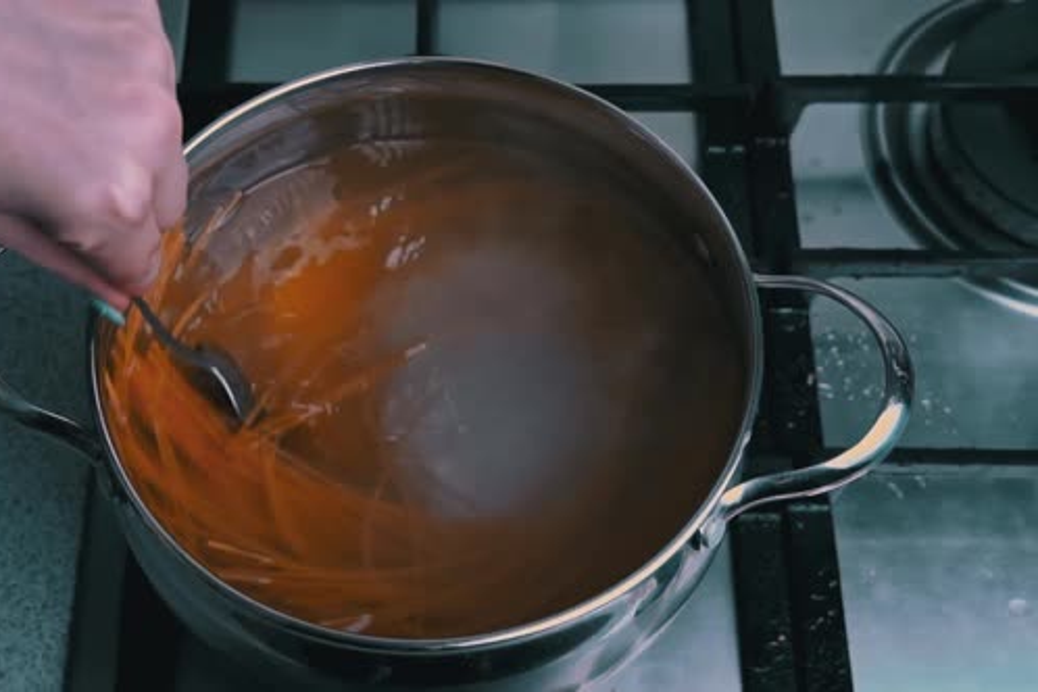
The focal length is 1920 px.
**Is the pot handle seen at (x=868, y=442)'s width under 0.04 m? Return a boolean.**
False

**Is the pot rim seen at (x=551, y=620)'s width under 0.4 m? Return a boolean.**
True

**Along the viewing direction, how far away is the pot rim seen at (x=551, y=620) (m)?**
Roughly 0.618 m

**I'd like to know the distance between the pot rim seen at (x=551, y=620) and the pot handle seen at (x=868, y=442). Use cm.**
Roughly 14.5 cm

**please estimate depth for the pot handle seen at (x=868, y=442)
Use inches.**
Roughly 27.0 in

